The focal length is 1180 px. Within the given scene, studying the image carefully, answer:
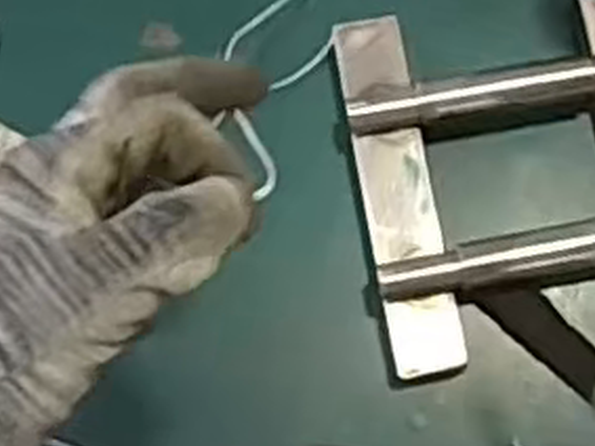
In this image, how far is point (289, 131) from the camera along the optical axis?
25.79 inches

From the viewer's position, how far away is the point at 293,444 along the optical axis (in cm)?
64.3

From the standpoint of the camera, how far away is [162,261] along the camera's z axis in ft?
1.035

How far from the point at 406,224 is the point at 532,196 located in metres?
0.091

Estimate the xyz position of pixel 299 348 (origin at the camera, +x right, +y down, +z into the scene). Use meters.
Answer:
(0.002, 0.068, 0.651)

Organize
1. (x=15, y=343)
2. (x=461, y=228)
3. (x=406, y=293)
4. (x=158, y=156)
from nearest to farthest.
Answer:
(x=15, y=343) < (x=158, y=156) < (x=406, y=293) < (x=461, y=228)

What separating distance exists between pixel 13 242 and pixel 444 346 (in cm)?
33.8

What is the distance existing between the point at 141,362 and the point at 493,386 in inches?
7.35

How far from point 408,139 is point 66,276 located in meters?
0.349

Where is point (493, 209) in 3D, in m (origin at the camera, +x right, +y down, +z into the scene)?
(0.113, -0.008, 0.674)

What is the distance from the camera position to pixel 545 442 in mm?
622

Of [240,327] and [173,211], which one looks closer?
[173,211]

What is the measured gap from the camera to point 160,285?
316 mm

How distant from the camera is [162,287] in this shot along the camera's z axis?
1.041 ft

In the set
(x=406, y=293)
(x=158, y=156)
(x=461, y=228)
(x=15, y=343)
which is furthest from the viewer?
(x=461, y=228)

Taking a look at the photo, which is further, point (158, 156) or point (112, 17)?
point (112, 17)

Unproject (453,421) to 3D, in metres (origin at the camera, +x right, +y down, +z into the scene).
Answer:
(0.084, 0.107, 0.637)

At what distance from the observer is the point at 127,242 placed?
316 mm

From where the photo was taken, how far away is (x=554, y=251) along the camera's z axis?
23.30 inches

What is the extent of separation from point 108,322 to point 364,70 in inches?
14.14

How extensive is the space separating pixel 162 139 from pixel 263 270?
31.5 cm

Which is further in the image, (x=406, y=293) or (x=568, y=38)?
(x=568, y=38)

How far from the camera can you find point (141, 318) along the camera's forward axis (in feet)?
1.045
